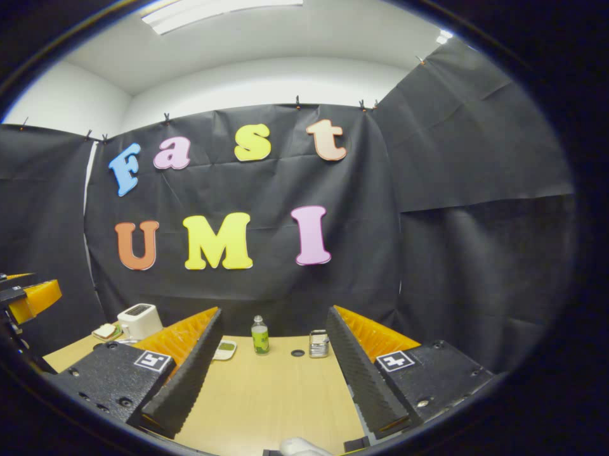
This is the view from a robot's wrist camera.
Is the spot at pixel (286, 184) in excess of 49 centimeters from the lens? yep
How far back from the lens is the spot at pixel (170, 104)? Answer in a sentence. Seen from the camera, the spot at pixel (170, 104) lies at a depth of 99.3 centimeters.
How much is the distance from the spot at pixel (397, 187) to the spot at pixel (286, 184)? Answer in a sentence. Measured in 3D, the distance from the spot at pixel (397, 187) to the spot at pixel (286, 184) is 57.5 centimeters.
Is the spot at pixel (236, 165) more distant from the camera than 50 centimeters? yep
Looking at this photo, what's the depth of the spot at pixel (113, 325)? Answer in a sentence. The spot at pixel (113, 325) appears at a camera distance of 56.0 centimeters.
